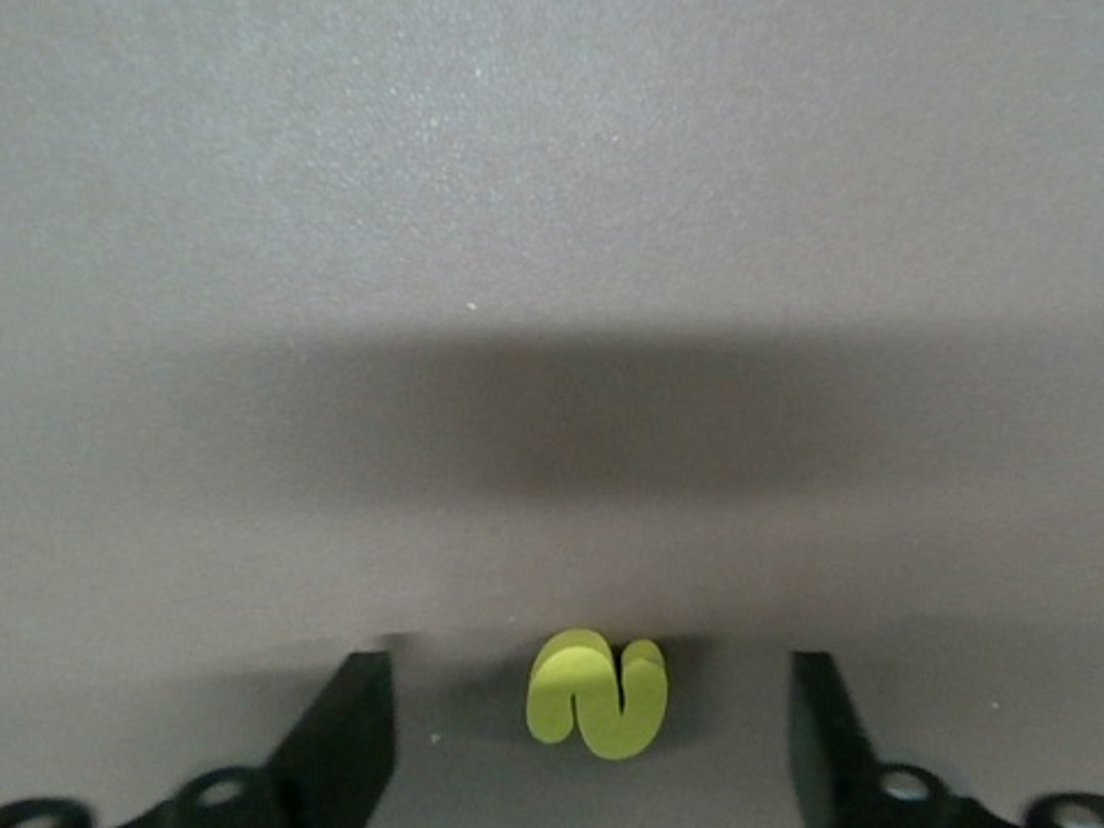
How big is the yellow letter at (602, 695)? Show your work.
Actual span ≈ 2.4 cm
Edges: (529, 683), (665, 706)
Span in pixels = √((665 − 529)² + (706 − 683)²) = 138 px
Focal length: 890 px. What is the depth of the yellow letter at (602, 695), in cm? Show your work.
Distance = focal length × actual span / span in pixels = 890 × 2.4 / 138 = 15.5 cm
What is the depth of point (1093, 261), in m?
0.163
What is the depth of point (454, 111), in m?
0.148
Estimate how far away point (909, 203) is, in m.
0.158
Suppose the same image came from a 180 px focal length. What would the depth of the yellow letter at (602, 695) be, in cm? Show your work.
Distance = focal length × actual span / span in pixels = 180 × 2.4 / 138 = 3.1 cm
